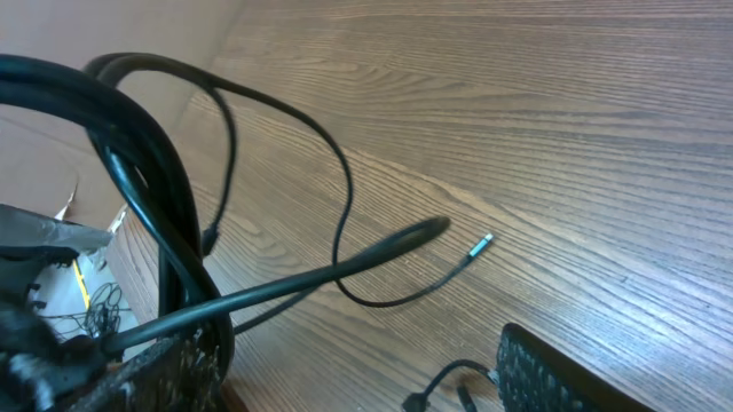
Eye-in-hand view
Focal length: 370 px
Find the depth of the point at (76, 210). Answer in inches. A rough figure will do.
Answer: Along the camera's viewing axis, the point at (76, 210) is 31 inches out.
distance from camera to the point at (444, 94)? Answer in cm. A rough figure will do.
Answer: Relative to the camera, the point at (444, 94) sits at a depth of 44 centimeters.
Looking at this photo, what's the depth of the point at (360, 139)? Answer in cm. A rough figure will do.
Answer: The estimated depth of the point at (360, 139) from the camera is 50 centimeters.
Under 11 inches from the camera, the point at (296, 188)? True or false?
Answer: false
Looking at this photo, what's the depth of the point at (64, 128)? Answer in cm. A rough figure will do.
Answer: The distance between the lens and the point at (64, 128) is 72 centimeters.
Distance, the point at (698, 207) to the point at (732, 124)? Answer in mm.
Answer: In the real scene, the point at (698, 207) and the point at (732, 124) are separated by 71 millimeters, point to point.
